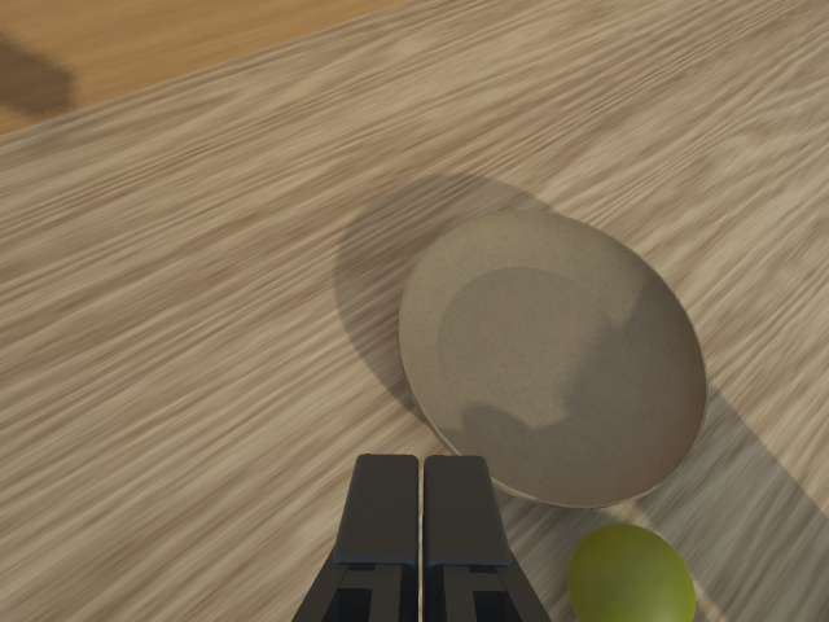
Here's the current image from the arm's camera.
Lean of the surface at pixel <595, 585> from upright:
30°
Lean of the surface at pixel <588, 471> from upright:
68°
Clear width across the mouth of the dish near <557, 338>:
5.1 inches
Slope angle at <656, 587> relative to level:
7°
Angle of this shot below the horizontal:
60°
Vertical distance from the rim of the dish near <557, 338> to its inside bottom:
0.7 inches
